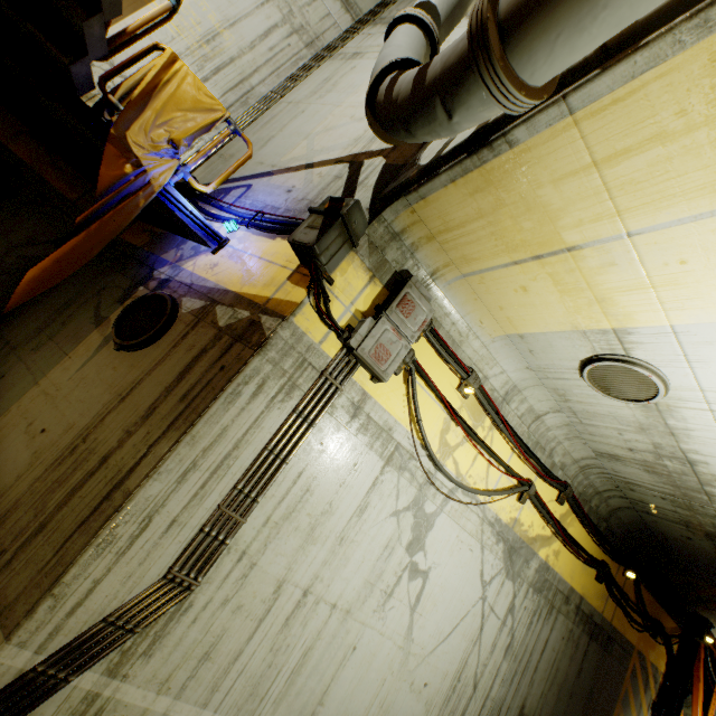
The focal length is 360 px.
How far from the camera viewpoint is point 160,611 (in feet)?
10.2

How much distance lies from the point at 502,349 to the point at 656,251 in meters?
2.31

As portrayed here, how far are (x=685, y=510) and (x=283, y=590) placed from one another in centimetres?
618

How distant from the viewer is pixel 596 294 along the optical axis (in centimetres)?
345

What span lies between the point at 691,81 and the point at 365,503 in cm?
429

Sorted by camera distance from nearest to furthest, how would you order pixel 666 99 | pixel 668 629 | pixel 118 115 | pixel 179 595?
pixel 666 99 → pixel 179 595 → pixel 118 115 → pixel 668 629

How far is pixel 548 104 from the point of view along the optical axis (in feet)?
8.12

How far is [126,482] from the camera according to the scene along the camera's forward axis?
3.12 m

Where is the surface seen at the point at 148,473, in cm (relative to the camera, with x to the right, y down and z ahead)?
(-183, 101, 312)

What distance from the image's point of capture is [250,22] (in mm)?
6836

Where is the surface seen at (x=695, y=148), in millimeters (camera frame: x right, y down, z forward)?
(2079, -1293, 2207)

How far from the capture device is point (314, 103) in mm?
6375

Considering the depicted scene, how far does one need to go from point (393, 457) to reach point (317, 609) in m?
1.82

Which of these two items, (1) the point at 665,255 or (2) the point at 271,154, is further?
(2) the point at 271,154

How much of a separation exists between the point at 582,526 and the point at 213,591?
6.22 meters

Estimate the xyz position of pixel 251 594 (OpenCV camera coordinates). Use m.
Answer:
(-1.05, 2.33, 3.53)

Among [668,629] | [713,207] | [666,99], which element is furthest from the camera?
[668,629]

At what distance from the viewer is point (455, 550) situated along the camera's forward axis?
4902 millimetres

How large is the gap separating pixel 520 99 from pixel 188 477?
374 cm

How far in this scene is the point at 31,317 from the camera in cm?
498

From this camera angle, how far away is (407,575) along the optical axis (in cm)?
449

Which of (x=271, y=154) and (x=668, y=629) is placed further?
(x=668, y=629)

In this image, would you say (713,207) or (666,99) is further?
(713,207)
